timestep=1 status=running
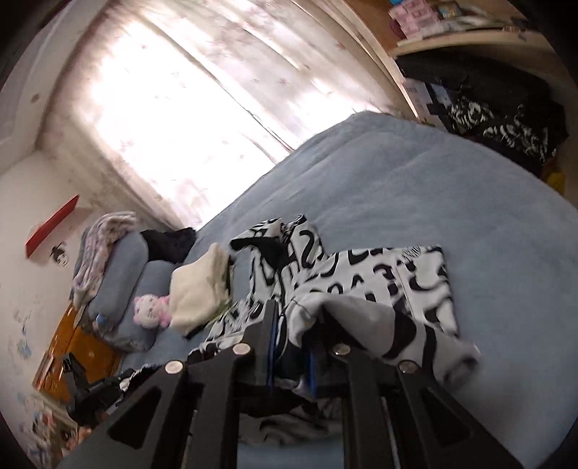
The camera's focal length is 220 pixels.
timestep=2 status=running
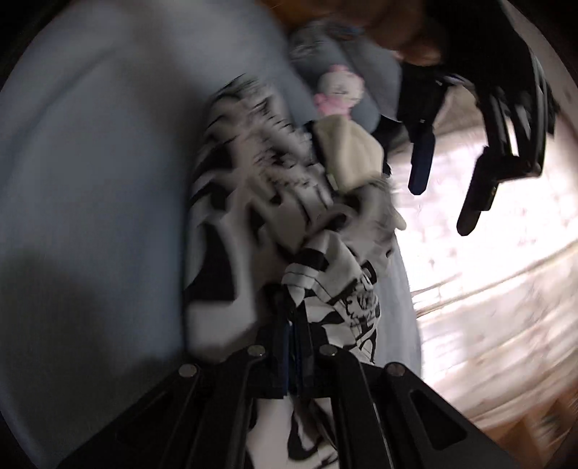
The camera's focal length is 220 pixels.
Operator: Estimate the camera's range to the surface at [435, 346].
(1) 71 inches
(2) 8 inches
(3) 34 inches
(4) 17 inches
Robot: 3
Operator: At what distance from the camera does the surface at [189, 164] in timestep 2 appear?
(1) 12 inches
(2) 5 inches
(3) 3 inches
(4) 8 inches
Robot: 2
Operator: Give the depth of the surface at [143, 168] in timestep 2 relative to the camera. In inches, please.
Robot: 4 inches.
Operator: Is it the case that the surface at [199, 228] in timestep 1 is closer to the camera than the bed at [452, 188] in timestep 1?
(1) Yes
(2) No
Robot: 2
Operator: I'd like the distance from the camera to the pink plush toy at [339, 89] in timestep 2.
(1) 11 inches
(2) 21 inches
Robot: 2
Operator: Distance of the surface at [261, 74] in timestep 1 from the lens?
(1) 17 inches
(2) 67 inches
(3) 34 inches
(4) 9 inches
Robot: 3
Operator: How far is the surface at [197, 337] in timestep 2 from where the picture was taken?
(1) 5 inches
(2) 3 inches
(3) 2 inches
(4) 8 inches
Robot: 2
